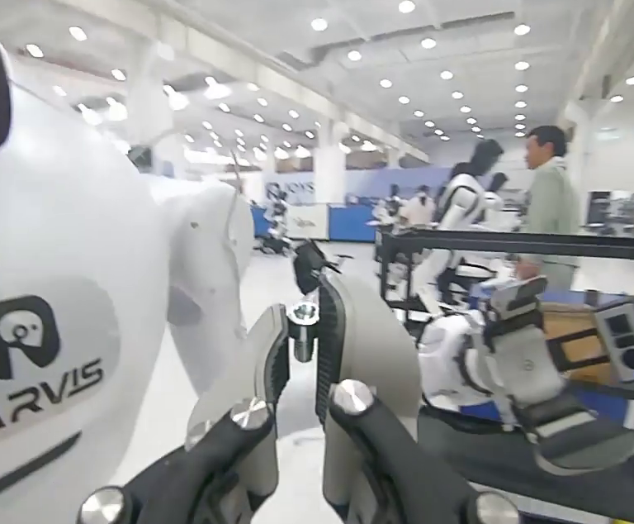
Determine whether point x=142, y=4 is positioned farther from the camera than the bolt near x=303, y=336.

Yes.

how much further back is point x=163, y=3 compared to point x=26, y=290
Answer in inches.

181.0 inches behind.

between point x=392, y=168 and point x=469, y=440 which is further from camera

Looks like point x=392, y=168.

Work out how far point x=22, y=523 is from the camera's viewpoint. Answer in inches.

6.6 inches or so.

From the camera, how far is point x=69, y=440 in inches?

It's 7.1 inches away.

